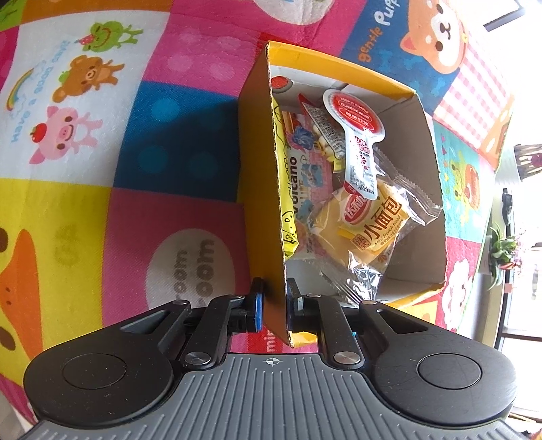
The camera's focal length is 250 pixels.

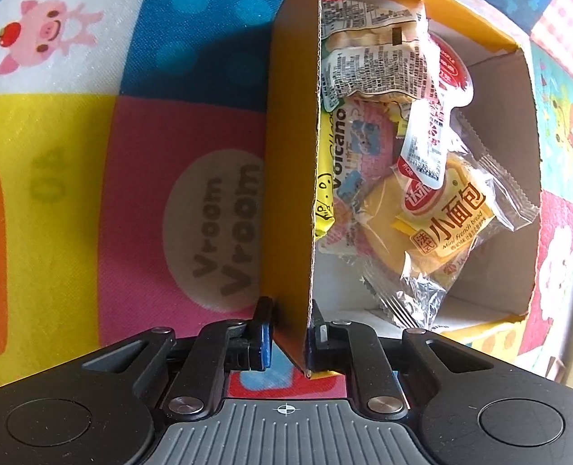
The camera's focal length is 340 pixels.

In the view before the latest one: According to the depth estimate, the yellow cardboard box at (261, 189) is 16.2 centimeters from the camera.
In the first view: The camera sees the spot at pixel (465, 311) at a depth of 38.5 centimeters.
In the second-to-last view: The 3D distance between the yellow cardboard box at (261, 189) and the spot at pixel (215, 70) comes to 15.8 centimeters.
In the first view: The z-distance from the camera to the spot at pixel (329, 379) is 5.0 centimeters.
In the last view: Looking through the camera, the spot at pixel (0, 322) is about 13.8 centimeters away.
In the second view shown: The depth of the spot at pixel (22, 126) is 13.5 centimeters.
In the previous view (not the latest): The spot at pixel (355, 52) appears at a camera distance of 28.3 centimeters.
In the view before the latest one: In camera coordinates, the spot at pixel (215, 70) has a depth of 22.3 centimeters.
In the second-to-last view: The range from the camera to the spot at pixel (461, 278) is 37.9 centimeters.
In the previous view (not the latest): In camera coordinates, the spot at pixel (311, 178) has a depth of 18.8 centimeters.
